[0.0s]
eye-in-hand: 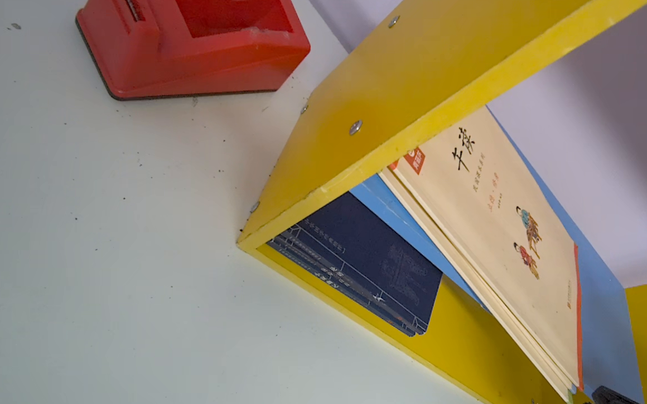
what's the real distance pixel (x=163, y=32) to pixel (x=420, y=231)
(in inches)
About 8.7 in apart.
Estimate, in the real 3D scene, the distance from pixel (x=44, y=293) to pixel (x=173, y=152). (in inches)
I'd say 5.0 in.
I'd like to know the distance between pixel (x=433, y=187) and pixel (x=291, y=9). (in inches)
Somewhere around 8.3 in.
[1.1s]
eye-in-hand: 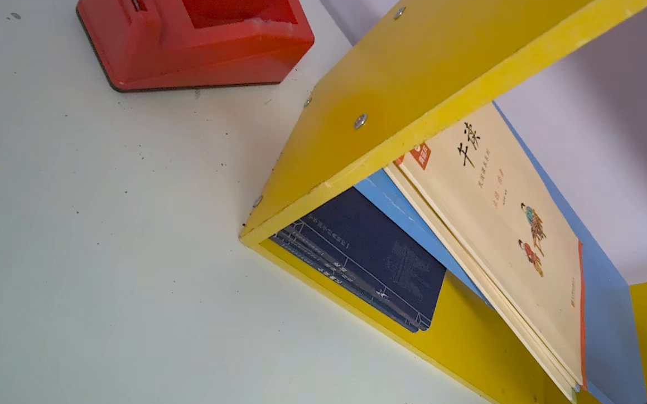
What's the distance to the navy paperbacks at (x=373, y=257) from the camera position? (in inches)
Looks like 13.8 in.
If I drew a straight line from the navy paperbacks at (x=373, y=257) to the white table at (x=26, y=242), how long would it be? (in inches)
It comes to 9.6 in.
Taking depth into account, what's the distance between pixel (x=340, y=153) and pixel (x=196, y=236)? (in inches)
Somewhere around 5.4 in.
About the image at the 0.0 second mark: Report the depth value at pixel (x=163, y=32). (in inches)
About 11.5 in.
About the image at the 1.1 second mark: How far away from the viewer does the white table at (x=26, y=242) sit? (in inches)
Depth: 9.8 in.
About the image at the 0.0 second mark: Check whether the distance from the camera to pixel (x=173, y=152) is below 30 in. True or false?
true
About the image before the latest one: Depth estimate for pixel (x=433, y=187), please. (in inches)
Around 10.0 in.
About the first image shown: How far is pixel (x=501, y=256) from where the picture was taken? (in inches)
It's 11.3 in away.
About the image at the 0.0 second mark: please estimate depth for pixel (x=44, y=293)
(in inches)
Looks like 9.8 in.
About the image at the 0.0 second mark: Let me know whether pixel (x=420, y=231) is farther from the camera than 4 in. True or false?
true
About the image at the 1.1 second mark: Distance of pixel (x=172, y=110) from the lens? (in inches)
About 13.0 in.
